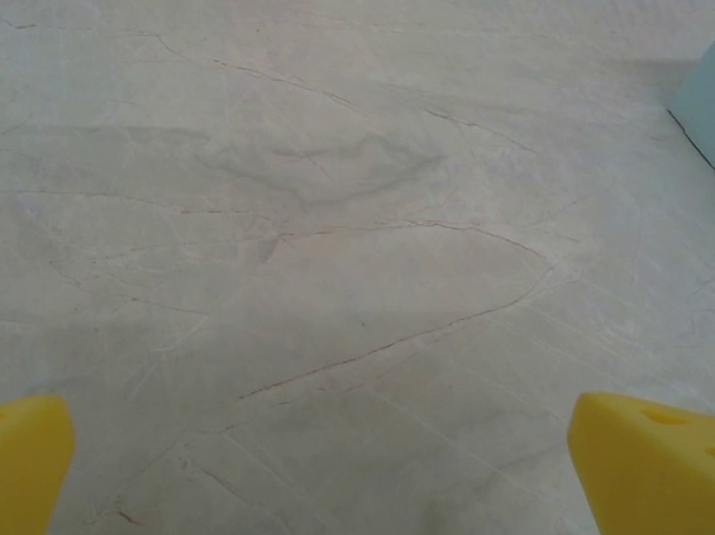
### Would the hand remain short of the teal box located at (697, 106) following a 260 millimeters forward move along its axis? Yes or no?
no

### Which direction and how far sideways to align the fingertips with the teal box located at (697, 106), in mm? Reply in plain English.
My estimate is 173 millimeters right.

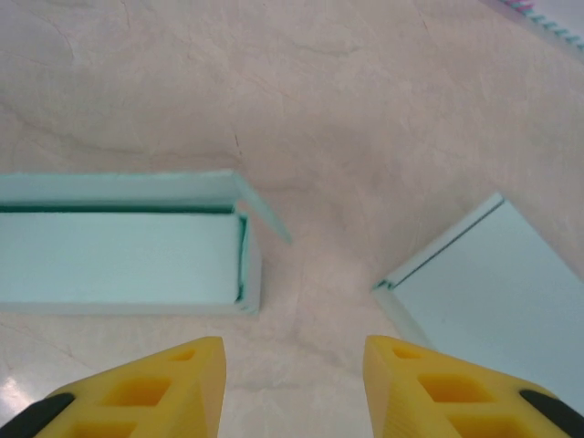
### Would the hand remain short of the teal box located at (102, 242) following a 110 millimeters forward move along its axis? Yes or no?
no

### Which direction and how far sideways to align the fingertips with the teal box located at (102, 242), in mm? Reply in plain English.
My estimate is 81 millimeters left.

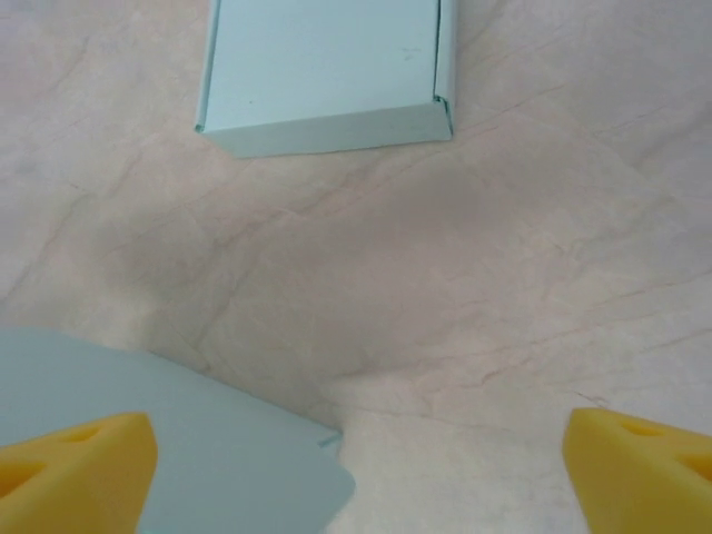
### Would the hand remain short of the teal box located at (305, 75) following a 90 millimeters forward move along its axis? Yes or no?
yes

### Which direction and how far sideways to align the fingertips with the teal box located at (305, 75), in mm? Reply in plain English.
My estimate is 28 millimeters left.

